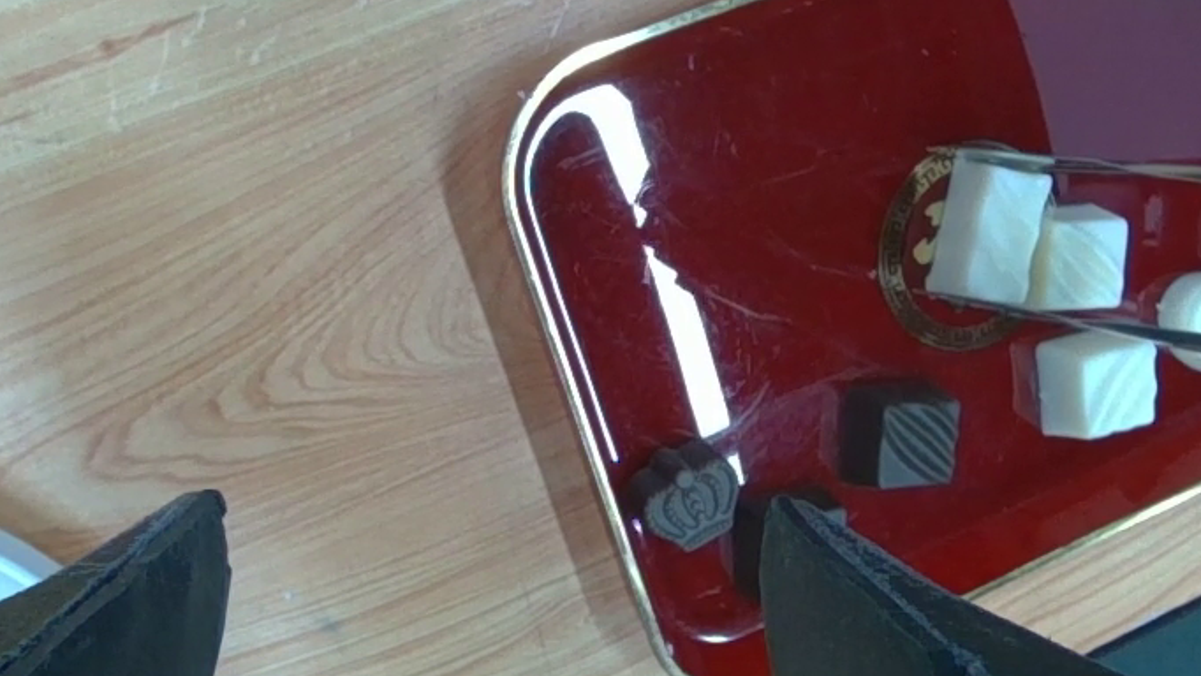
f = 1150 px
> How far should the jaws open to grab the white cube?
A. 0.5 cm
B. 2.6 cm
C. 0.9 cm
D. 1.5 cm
B
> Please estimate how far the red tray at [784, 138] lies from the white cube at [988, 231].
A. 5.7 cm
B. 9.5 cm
A
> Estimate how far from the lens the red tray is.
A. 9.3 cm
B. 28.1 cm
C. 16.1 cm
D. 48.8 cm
B
